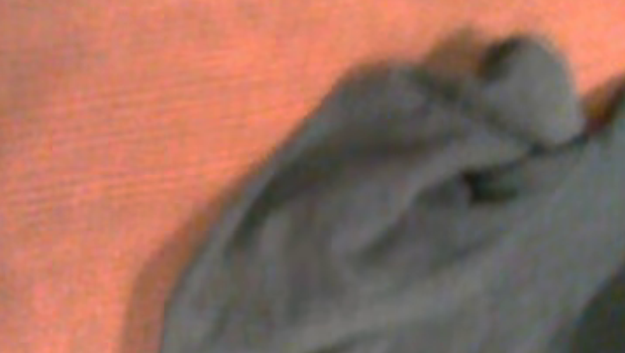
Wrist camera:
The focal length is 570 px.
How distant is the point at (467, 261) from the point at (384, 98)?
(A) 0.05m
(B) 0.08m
B

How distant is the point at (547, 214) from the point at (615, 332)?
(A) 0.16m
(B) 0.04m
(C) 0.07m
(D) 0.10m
C

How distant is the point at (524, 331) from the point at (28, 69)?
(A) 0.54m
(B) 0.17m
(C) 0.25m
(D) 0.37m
C

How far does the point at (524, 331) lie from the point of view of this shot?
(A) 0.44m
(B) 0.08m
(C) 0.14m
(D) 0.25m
D

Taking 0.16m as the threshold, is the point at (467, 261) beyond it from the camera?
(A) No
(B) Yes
B

